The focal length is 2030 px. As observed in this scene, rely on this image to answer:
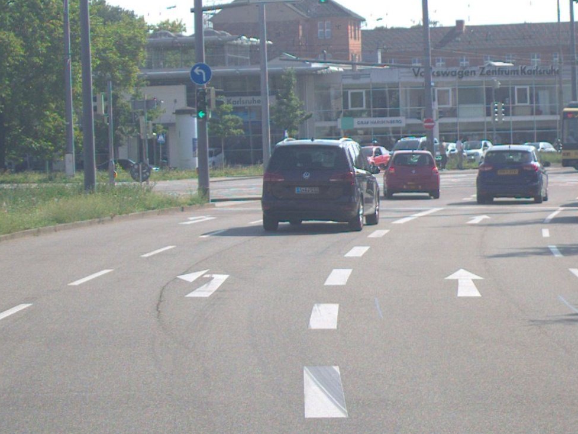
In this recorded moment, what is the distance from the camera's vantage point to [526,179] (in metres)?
54.3

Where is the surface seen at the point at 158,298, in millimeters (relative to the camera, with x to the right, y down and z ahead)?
(-1364, 846, 21238)

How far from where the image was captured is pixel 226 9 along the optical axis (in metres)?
54.9

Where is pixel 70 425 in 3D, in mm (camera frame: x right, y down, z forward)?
(-1243, 1175, 11580)

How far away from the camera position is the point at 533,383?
44.3 feet

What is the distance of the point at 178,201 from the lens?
157 ft

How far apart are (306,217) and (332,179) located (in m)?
1.10

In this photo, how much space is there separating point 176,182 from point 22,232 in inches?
716

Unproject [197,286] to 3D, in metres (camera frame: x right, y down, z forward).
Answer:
(-1.05, 0.79, 23.28)

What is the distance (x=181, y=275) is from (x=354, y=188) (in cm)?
1233

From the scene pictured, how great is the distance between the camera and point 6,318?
1875cm

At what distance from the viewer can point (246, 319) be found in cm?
1878

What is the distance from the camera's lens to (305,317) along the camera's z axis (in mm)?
18987

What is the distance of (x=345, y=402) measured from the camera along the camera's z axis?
12542 millimetres

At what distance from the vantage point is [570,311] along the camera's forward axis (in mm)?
19609
